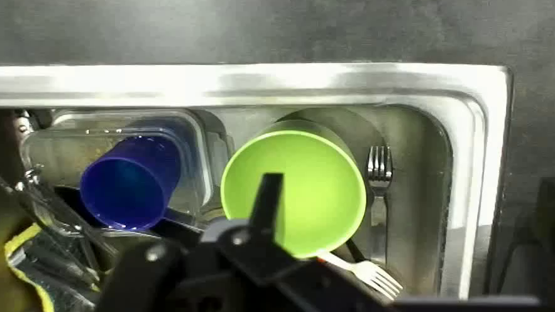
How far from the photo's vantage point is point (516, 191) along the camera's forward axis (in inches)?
12.49

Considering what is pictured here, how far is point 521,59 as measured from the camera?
0.28 meters

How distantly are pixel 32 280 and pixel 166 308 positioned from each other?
0.47 m

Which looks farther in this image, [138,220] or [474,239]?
[138,220]

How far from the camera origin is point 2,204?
473 mm

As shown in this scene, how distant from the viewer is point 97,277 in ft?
1.68

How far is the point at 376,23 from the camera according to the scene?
0.29 m

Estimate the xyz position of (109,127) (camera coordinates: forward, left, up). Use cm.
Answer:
(43.3, 15.0, 2.6)

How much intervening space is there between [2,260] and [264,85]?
1.136 ft

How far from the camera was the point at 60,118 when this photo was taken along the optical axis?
0.43m

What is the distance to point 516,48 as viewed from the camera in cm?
28.1

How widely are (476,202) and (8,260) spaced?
443 mm

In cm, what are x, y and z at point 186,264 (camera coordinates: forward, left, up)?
(11.3, 2.1, -2.6)

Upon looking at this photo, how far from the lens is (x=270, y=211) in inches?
5.11

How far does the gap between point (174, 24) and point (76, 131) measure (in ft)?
0.57

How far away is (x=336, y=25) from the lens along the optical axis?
296 mm

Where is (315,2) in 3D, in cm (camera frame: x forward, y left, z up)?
(29.4, -2.5, 9.9)

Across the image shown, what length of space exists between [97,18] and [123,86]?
48mm

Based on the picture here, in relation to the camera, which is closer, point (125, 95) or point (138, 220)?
point (125, 95)

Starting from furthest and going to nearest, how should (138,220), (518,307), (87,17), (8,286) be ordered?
1. (8,286)
2. (138,220)
3. (87,17)
4. (518,307)

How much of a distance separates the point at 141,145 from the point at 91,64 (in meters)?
0.08

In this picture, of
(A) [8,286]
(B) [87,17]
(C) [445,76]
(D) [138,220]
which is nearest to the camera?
(C) [445,76]

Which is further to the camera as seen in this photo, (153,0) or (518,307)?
(153,0)
